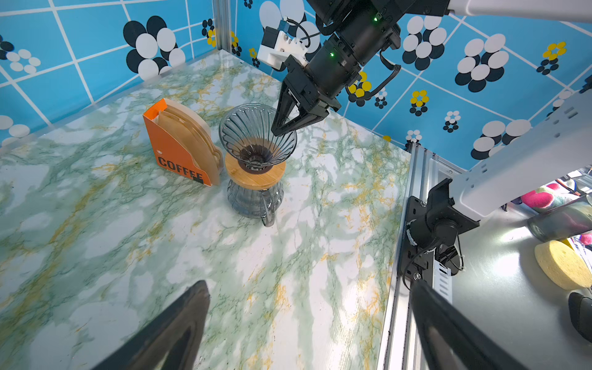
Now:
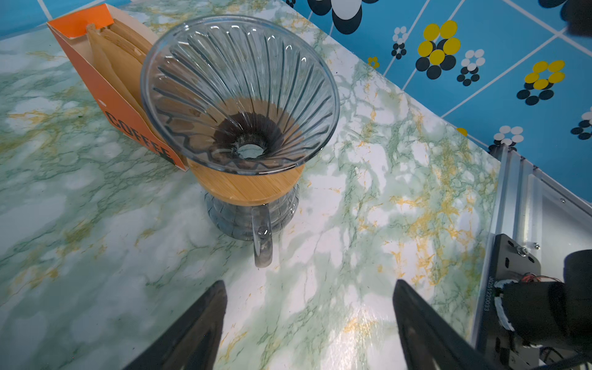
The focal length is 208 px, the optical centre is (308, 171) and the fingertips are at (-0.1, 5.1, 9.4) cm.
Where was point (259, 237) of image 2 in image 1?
[267, 205]
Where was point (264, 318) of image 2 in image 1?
[273, 259]
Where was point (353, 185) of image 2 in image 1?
[316, 181]
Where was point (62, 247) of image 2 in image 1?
[149, 238]
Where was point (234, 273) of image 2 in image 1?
[252, 238]
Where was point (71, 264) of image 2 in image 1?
[156, 246]
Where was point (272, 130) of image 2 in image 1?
[266, 152]
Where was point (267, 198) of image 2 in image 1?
[269, 183]
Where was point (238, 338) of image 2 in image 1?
[261, 270]
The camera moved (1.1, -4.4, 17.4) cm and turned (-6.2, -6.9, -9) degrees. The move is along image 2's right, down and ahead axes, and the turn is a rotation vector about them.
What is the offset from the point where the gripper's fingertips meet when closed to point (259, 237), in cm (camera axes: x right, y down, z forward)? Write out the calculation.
In image 1: (267, 205)
Lens distortion: small
Without the rotation = (267, 205) rotated by (6.2, 6.9, 9) degrees = (290, 177)
Shift in y = 177 - 237 = -60 px
Pixels from centre = 177 - 171 = 6 px
Depth = (focal length · move down - pixels from centre · move ahead) / shift = (208 · (-4.4) - 6 · 17.4) / (-60) = (-915.2 - 104.4) / (-60) = -1019.6 / (-60) = 17.0 cm
Right of the camera ≈ -4.1 cm
Down from the camera ≈ 5.1 cm
From the fingertips = (right, down, depth) - fingertips = (-4.1, 5.1, 17.0) - (-0.1, 5.1, 9.4) = (-4.0, 0.0, 7.6) cm
Between the fingers? no
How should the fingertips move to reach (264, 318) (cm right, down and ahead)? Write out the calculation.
In image 1: (273, 259)
Lens distortion: small
Without the rotation = (273, 259) rotated by (6.2, 6.9, 9) degrees = (288, 228)
Shift in y = 228 - 318 = -90 px
Pixels from centre = 228 - 171 = 57 px
Depth = (focal length · move down - pixels from centre · move ahead) / shift = (208 · (-4.4) - 57 · 17.4) / (-90) = (-915.2 - 991.8) / (-90) = -1907 / (-90) = 21.2 cm
Right of the camera ≈ -4.6 cm
Down from the camera ≈ 14.1 cm
From the fingertips = (right, down, depth) - fingertips = (-4.6, 14.1, 21.2) - (-0.1, 5.1, 9.4) = (-4.5, 9.0, 11.8) cm
Between the fingers? no
